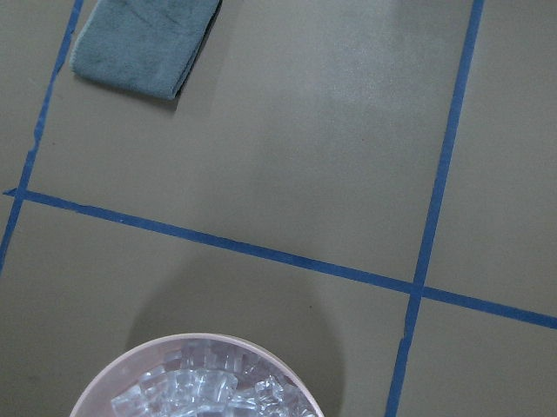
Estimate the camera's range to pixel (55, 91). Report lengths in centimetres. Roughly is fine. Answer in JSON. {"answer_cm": 42}
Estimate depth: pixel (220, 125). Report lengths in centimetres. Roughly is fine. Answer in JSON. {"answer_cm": 40}
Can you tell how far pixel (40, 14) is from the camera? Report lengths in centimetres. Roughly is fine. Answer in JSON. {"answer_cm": 43}
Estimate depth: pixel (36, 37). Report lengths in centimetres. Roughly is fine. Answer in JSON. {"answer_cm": 43}
